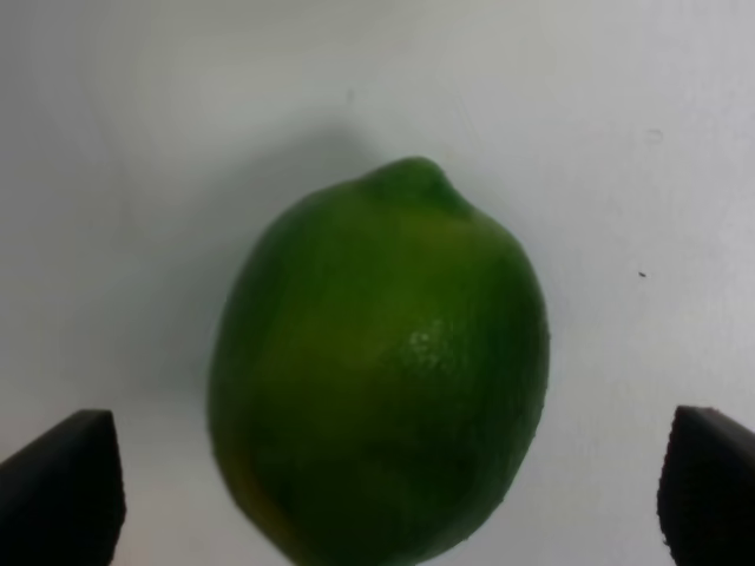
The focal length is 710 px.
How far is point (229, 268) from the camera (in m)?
0.177
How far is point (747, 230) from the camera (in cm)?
16.5
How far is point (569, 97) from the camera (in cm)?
16.2
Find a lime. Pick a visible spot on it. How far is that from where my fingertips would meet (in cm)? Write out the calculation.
Where the fingertips would meet: at (402, 469), depth ≈ 12.0 cm
Lime: at (381, 367), depth ≈ 11.7 cm
Forward = object depth − fingertip depth = 11.7 − 12.0 = -0.3 cm
Right of the fingertips ≈ -0.3 cm
Down from the fingertips ≈ -1.7 cm
Total distance = √(forward² + right² + down²) = √((-0.3)² + (-0.3)² + (-1.7)²) = 1.8 cm
